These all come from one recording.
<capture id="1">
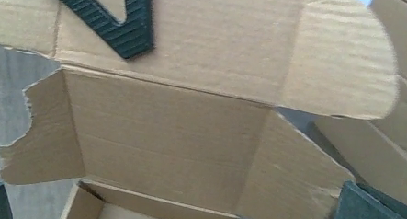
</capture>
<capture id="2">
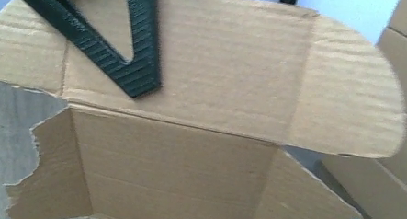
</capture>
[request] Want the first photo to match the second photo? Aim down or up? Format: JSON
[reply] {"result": "up"}
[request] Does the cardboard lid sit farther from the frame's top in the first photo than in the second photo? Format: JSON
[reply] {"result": "no"}
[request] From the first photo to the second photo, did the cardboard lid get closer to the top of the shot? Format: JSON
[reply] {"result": "no"}
